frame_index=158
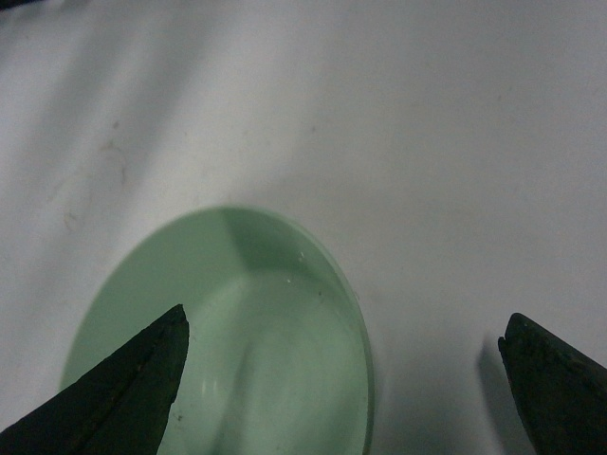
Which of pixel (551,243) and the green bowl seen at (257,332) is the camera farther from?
the green bowl seen at (257,332)
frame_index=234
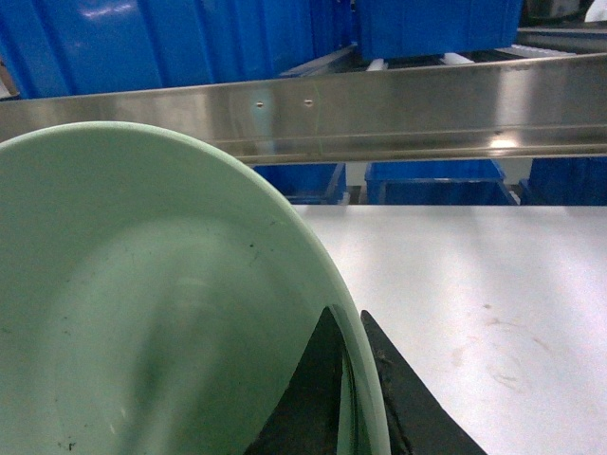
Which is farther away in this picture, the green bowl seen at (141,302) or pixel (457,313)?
pixel (457,313)
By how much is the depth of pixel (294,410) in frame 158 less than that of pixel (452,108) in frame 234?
26.8 cm
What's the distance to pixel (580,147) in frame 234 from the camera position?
approximately 41.5 cm
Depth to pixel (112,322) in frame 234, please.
approximately 12.0 cm
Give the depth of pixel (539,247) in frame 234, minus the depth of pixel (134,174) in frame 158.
19.5 cm
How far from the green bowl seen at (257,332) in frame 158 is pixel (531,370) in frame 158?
approximately 10.7 cm
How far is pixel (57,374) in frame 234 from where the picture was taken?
approximately 11.9 cm
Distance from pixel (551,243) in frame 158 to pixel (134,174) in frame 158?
approximately 23.0 cm
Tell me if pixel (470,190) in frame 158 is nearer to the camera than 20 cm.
yes
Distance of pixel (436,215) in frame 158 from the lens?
approximately 15.1 cm
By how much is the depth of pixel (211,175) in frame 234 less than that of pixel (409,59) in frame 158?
10.7 cm
